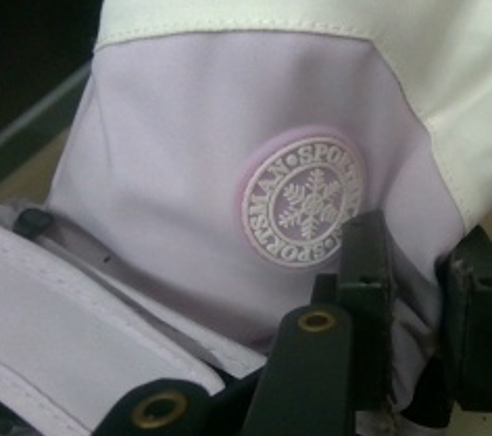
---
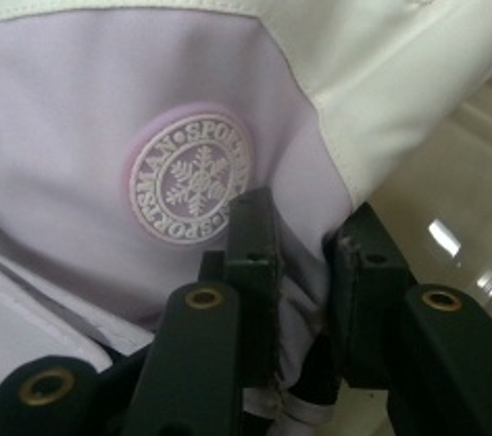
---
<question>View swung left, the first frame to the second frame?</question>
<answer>No.</answer>
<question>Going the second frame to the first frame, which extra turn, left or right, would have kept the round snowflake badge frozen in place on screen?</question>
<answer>Right.</answer>
